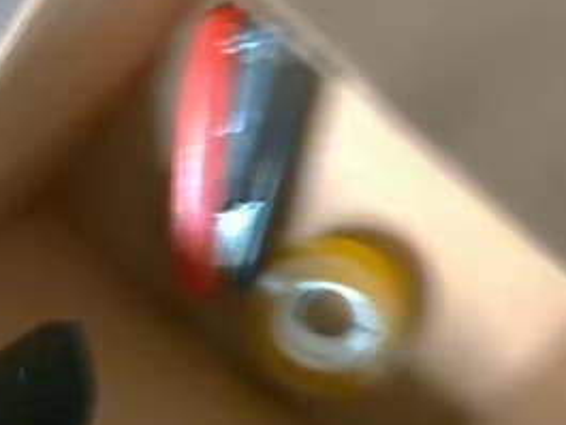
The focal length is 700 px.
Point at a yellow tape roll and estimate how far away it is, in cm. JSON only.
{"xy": [334, 293], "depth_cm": 26.1}
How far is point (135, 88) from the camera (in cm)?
26.6
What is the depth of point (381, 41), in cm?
17.1
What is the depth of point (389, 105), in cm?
15.8
